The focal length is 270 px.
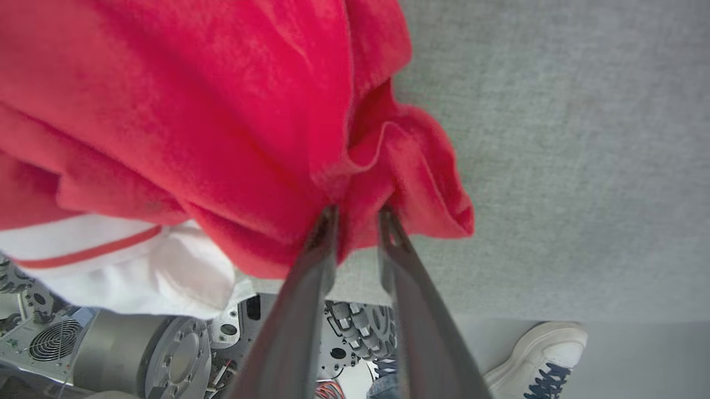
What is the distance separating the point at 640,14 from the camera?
77mm
